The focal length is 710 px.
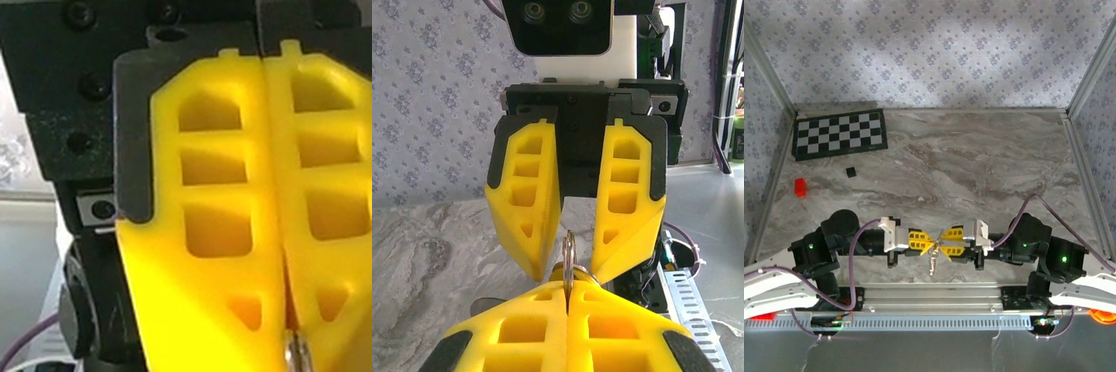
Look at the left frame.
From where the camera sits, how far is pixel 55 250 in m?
0.691

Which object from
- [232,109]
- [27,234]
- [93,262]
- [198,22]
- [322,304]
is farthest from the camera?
[27,234]

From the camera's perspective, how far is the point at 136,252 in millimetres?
108

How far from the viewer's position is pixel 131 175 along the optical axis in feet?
0.381

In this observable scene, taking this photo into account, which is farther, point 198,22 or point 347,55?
point 198,22

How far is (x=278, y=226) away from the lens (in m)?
0.108

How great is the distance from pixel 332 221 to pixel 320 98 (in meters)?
0.026

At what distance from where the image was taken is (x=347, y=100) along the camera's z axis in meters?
0.124

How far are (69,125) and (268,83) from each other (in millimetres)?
54

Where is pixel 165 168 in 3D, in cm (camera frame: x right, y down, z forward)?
(-0.3, -0.3, 11.6)

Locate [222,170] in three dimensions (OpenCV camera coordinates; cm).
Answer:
(0.6, -0.2, 11.9)

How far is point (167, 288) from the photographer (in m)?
0.105

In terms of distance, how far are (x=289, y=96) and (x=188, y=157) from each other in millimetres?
21

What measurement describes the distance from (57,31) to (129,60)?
0.95 inches

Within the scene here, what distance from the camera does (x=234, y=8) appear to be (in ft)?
0.483

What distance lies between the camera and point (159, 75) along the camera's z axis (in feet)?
0.424

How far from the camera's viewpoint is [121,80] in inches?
5.09

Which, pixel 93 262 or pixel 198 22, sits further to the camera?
pixel 93 262

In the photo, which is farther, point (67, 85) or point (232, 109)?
point (67, 85)

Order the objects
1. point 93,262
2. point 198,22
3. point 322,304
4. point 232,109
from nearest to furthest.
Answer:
point 322,304 < point 232,109 < point 198,22 < point 93,262

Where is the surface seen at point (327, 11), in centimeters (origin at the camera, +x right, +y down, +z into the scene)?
(2.8, -3.4, 13.8)

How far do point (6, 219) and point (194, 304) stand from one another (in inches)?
26.15
